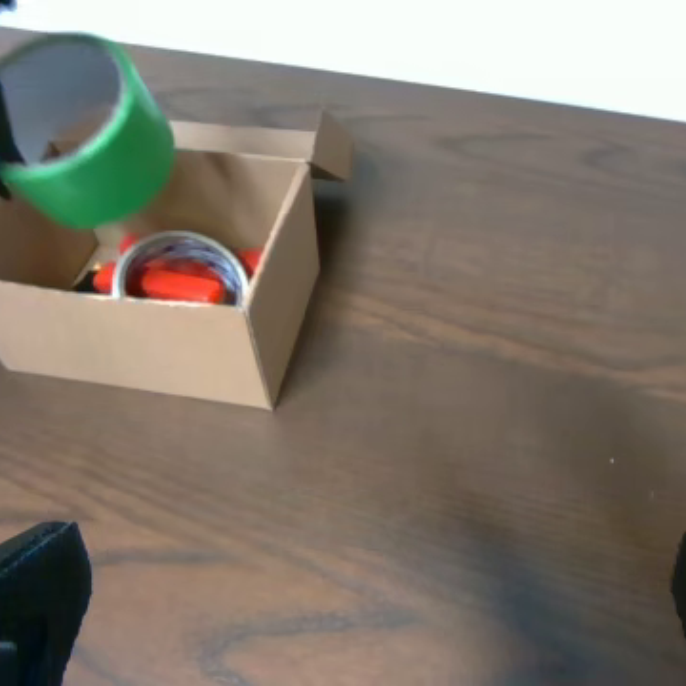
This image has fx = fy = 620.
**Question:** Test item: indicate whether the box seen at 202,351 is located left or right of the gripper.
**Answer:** Left

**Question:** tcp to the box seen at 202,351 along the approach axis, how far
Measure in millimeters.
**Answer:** 251 mm

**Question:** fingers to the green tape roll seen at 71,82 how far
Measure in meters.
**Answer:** 0.33 m

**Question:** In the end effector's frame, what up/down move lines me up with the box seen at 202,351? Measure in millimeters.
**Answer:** Down by 83 mm

